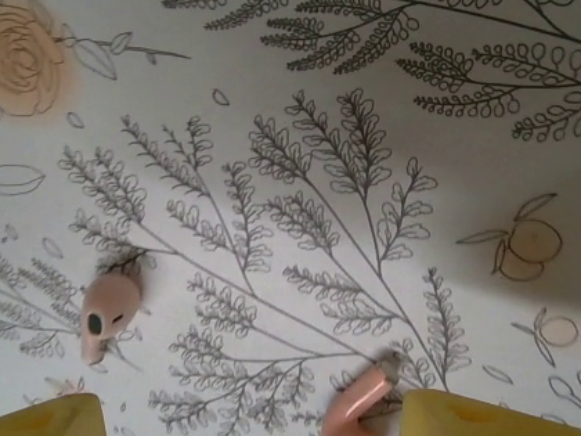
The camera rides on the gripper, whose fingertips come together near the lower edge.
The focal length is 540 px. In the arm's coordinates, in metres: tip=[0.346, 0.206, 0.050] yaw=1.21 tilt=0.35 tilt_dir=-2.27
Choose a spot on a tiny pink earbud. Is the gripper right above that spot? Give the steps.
Tiny pink earbud: at (111, 301)
Where the gripper would land: (301, 314)
Gap right in the picture ≈ -0.044 m
Gap up in the picture ≈ 0.003 m
Picture right, in the arm's axes = (cos(yaw), sin(yaw)) = (cos(1.21), sin(1.21)) = (0.353, 0.936)
Picture up, in the arm's axes = (-sin(yaw), cos(yaw)) = (-0.936, 0.353)
Move = gap right × picture right + gap up × picture up = -0.044 × (0.353, 0.936) + 0.003 × (-0.936, 0.353) = (-0.018, -0.040) m
Target = tip + move = (0.346, 0.206) + (-0.018, -0.040) = (0.328, 0.166) m
Distance to move = √((-0.018)² + (-0.040)²) = 0.044 m
Lined up (within 0.02 m)? 0.044 ≥ 0.02, so no
